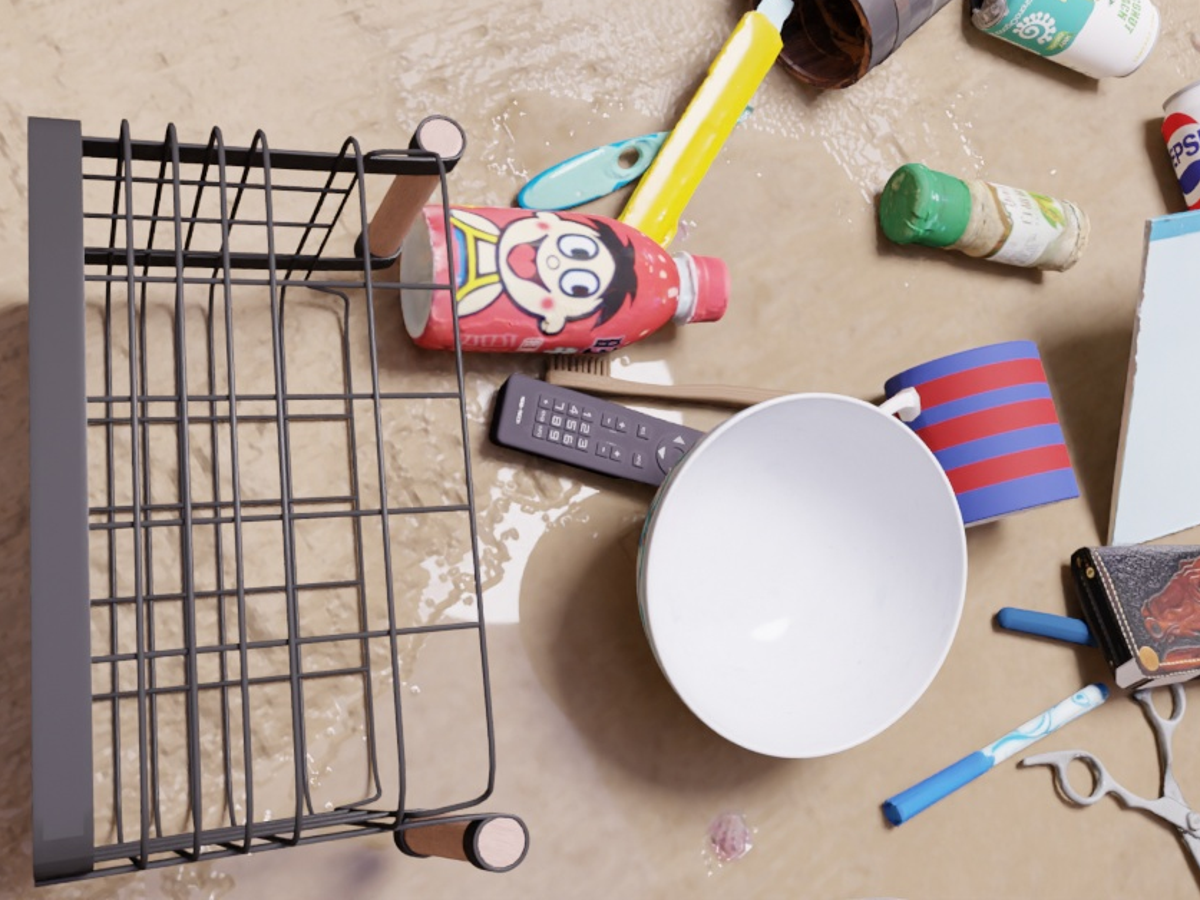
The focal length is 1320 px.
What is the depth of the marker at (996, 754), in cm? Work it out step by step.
Edge pixels: (884, 817), (1106, 685)
Actual size parallel to the image plane ≈ 12.3 cm
Apparent size = √((1106 - 884)² + (817 - 685)²) = 258 px
Distance from the camera = focal length · actual size / apparent size = 1320 · 12.3 / 258 = 62.9 cm
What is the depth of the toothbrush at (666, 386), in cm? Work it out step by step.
Edge pixels: (547, 363), (880, 398)
Actual size parallel to the image plane ≈ 15.4 cm
Apparent size = √((880 - 547)² + (398 - 363)²) = 335 px
Distance from the camera = focal length · actual size / apparent size = 1320 · 15.4 / 335 = 60.7 cm
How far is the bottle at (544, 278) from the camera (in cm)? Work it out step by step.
Edge pixels: (399, 278), (729, 286)
Actual size parallel to the image plane ≈ 14.1 cm
Apparent size = √((729 - 399)² + (286 - 278)²) = 330 px
Distance from the camera = focal length · actual size / apparent size = 1320 · 14.1 / 330 = 56.4 cm
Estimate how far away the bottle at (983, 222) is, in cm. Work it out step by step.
Edge pixels: (878, 197), (1088, 238)
Actual size parallel to the image plane ≈ 11.1 cm
Apparent size = √((1088 - 878)² + (238 - 197)²) = 214 px
Distance from the camera = focal length · actual size / apparent size = 1320 · 11.1 / 214 = 68.5 cm
